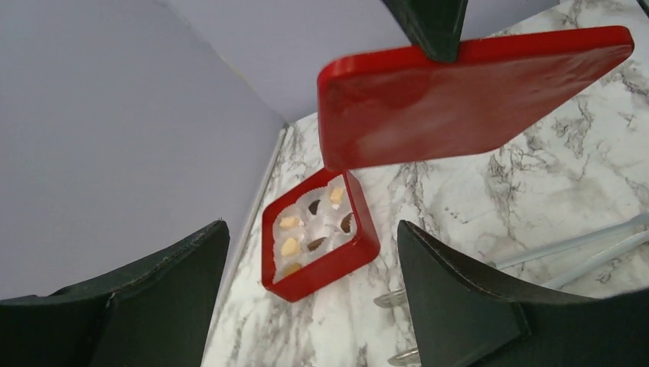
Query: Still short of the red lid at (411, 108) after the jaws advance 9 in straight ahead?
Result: no
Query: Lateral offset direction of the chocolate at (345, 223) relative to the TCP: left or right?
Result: For the chocolate at (345, 223), it's right.
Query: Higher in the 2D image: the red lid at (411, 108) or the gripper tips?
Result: The red lid at (411, 108) is higher in the 2D image.
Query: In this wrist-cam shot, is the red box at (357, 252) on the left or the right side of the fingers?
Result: Should be right.
